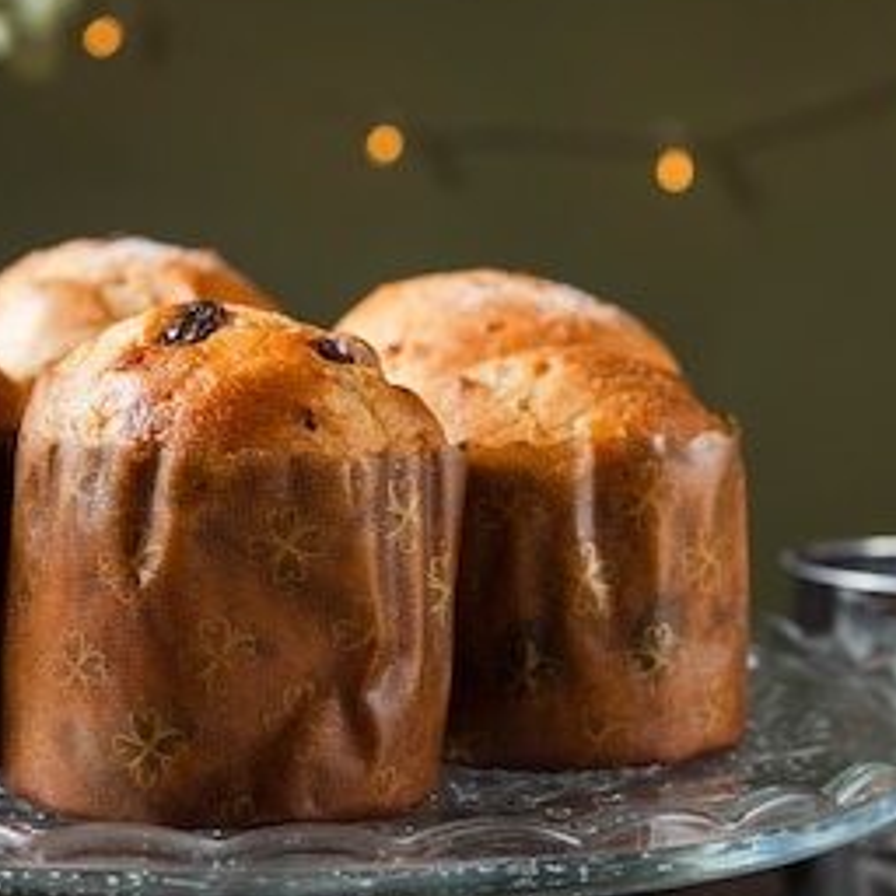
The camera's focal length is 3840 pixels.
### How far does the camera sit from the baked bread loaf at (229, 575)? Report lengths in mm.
Roughly 683 millimeters.

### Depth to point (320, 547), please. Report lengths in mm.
Roughly 687 millimeters.

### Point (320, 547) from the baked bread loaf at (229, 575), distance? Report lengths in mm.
Roughly 17 millimeters.

